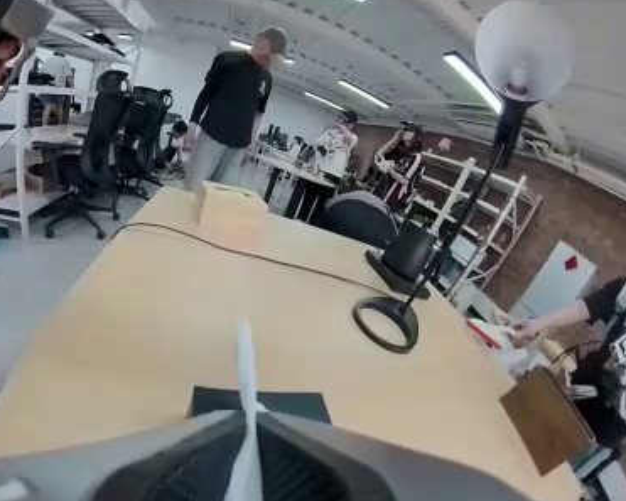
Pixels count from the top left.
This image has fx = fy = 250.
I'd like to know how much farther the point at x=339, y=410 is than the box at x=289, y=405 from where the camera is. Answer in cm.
10.4 cm.
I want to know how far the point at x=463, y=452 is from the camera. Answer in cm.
29.8 cm.
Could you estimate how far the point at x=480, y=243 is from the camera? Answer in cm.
358.3 cm.
